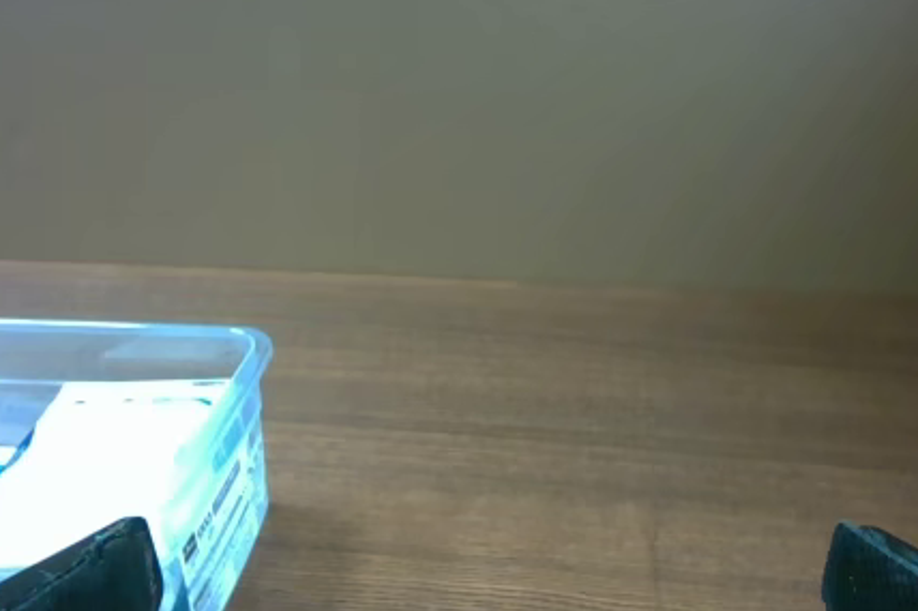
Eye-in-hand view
lateral move to align with the container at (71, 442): 182 millimetres to the left
the container distance to camera: 285 millimetres
